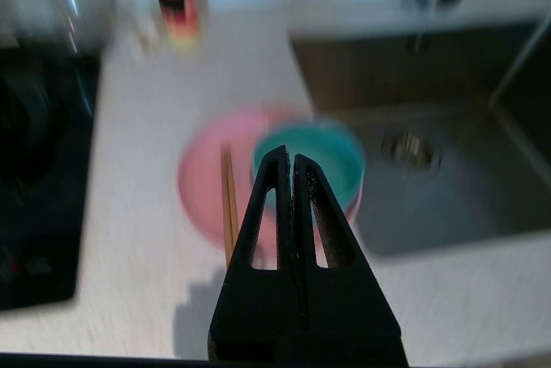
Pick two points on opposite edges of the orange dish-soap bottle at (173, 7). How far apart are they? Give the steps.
Actual size ≈ 5.0 cm
Opposite edges: (161, 9), (195, 6)
Size in pixels = √((195 − 161)² + (9 − 6)²) = 34 px
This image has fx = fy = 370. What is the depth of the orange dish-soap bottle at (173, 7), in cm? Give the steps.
Distance from the camera = focal length × actual size ÷ size in pixels = 370 × 5.0 ÷ 34 = 54.4 cm
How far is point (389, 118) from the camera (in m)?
0.765
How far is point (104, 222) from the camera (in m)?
0.408
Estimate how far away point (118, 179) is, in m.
0.439
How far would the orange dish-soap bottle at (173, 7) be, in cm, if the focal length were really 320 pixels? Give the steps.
Distance from the camera = focal length × actual size ÷ size in pixels = 320 × 5.0 ÷ 34 = 47.1 cm
